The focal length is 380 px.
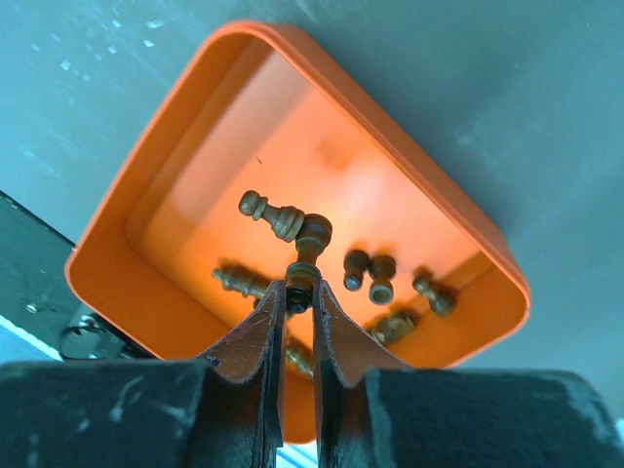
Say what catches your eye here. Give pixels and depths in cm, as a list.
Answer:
- orange tray (292, 146): 21.3 cm

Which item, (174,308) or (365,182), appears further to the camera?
(174,308)

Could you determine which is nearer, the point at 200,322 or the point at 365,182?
the point at 365,182

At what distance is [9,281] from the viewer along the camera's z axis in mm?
301

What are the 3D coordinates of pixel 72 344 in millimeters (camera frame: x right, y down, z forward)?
(-201, 90, 318)

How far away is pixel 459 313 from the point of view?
0.720ft

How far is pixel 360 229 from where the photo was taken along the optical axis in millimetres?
229

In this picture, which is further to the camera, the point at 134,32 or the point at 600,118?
the point at 134,32

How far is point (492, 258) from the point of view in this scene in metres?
0.160

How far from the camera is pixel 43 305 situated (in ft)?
1.003

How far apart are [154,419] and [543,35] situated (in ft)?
0.687

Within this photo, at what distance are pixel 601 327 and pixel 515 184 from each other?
112 mm

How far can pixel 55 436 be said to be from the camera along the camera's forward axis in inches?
1.21

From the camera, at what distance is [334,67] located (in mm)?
174

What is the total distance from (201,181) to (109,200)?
0.189 feet

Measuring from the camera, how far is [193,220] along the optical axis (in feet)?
0.812

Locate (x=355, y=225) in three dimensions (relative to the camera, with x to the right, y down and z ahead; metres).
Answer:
(0.026, -0.007, 0.228)

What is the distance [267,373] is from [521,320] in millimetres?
145
